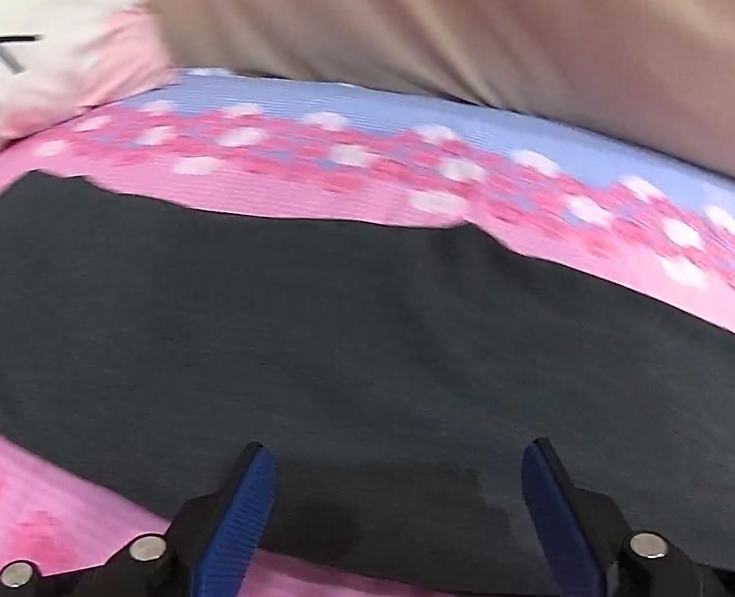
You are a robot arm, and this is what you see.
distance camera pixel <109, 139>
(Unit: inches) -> 15.9 in
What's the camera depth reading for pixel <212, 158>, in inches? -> 14.6 in
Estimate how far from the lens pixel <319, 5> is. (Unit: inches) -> 16.5 in
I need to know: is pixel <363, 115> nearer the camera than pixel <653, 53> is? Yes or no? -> No
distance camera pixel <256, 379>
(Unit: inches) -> 7.9 in
